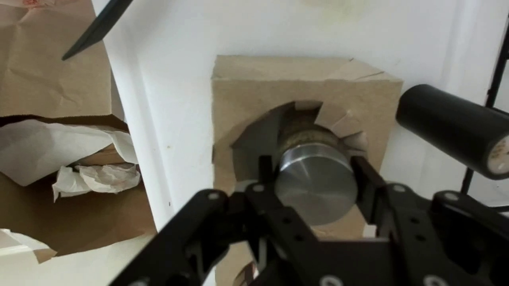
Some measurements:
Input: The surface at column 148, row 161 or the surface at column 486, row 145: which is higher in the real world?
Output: the surface at column 486, row 145
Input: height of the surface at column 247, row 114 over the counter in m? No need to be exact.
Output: 0.07 metres
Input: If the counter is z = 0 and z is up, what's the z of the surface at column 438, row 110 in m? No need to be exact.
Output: 0.04 metres
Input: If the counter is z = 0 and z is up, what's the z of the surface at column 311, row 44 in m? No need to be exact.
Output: 0.00 metres
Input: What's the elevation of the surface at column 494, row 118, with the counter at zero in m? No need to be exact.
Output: 0.07 metres
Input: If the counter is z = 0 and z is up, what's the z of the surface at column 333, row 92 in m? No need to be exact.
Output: 0.08 metres
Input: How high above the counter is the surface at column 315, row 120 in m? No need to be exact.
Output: 0.08 metres
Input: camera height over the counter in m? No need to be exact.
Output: 0.23 metres
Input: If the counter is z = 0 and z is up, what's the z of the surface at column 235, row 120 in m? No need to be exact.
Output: 0.07 metres
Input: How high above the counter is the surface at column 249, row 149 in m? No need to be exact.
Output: 0.07 metres
